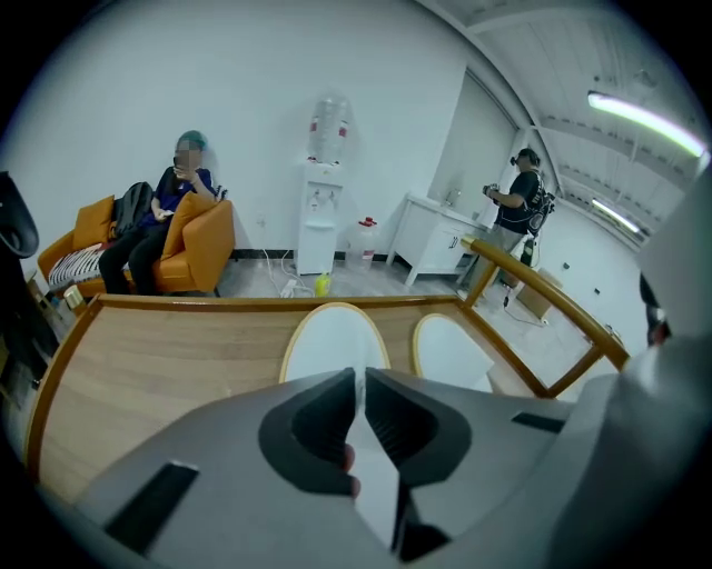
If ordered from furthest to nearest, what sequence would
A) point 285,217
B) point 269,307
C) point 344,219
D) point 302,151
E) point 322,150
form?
point 344,219 > point 285,217 > point 302,151 > point 322,150 > point 269,307

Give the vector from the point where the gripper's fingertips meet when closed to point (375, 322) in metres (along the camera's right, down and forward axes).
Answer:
(0.017, -0.001, 0.122)

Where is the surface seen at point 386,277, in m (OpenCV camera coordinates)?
(0.288, -0.084, 1.638)

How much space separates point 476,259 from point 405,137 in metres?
1.57

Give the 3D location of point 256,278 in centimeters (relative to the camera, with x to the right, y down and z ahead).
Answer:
(-77.5, -5.7, 117.8)

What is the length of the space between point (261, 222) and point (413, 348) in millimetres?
1440

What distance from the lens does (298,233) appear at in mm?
1118

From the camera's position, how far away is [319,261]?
1312mm

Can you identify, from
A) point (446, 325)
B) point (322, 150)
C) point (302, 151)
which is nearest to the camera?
point (446, 325)

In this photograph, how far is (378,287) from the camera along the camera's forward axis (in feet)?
4.84

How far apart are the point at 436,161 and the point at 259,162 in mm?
1543

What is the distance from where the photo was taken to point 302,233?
3.648 ft

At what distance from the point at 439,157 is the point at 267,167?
1.53 m

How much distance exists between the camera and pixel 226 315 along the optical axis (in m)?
0.17

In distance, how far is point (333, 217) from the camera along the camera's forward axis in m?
1.14

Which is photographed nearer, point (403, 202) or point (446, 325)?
point (446, 325)

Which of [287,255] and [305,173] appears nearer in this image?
[305,173]

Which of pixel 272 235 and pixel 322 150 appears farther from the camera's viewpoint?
pixel 272 235

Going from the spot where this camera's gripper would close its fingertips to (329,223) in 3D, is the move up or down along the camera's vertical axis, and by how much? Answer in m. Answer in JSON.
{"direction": "up", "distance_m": 0.496}

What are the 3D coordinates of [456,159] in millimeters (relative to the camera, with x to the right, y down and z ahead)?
(1090, -1392, 1427)

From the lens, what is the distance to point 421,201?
134.3cm

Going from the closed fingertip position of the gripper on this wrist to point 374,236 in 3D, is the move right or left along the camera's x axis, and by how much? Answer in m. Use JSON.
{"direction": "right", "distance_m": 0.141}

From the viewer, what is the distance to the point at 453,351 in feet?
0.64

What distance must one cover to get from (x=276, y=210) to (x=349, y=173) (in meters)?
0.65

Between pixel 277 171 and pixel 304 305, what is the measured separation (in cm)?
128.8

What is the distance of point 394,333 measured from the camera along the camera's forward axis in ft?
0.73

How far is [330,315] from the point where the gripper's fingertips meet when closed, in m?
0.07
